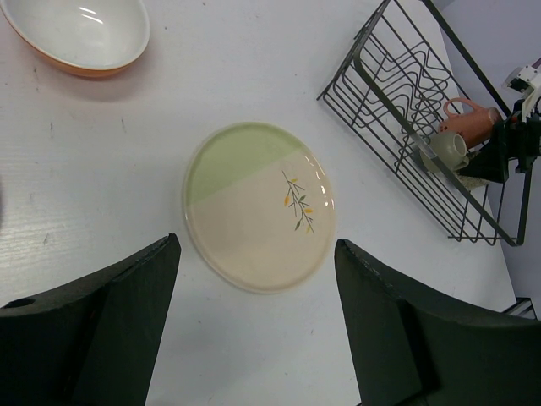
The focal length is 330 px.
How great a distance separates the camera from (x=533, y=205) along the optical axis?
2.276ft

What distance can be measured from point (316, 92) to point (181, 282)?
1.115 ft

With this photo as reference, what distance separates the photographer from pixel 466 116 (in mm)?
581

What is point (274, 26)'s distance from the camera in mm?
485

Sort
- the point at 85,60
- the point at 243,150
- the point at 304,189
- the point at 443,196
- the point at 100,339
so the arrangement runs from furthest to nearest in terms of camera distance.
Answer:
the point at 443,196 > the point at 304,189 > the point at 243,150 > the point at 85,60 > the point at 100,339

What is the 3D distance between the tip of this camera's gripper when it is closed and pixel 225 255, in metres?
0.23

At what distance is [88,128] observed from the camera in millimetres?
325

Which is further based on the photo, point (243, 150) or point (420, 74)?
point (420, 74)

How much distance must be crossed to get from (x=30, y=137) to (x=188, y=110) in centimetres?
15.9

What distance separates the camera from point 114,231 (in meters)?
0.32

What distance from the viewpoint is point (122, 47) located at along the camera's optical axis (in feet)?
1.10

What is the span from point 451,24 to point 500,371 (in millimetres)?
961

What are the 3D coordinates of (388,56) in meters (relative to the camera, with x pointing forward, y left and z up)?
(0.616, -0.224, 0.279)

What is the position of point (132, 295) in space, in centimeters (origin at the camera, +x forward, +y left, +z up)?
(10.1, 4.2, -2.8)

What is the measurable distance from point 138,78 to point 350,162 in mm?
317

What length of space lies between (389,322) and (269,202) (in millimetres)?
333

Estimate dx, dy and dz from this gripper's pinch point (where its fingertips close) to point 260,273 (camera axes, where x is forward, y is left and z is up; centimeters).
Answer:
(23.9, 0.4, -6.3)

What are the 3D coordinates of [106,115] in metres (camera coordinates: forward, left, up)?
(0.337, 0.167, 0.092)

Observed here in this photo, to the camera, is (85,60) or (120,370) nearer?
(120,370)

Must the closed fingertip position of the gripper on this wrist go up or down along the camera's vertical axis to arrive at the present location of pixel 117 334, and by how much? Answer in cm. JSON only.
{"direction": "down", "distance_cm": 1.9}

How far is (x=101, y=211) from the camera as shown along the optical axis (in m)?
0.32

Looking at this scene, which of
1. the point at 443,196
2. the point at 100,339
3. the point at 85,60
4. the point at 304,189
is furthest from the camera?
the point at 443,196

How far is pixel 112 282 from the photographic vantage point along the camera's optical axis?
91 millimetres

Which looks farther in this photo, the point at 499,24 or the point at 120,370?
the point at 499,24

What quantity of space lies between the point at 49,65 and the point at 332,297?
414mm

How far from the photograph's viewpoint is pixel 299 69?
49.5 cm

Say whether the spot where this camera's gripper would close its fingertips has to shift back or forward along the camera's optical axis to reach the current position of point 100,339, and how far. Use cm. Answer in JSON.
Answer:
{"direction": "back", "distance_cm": 6.7}
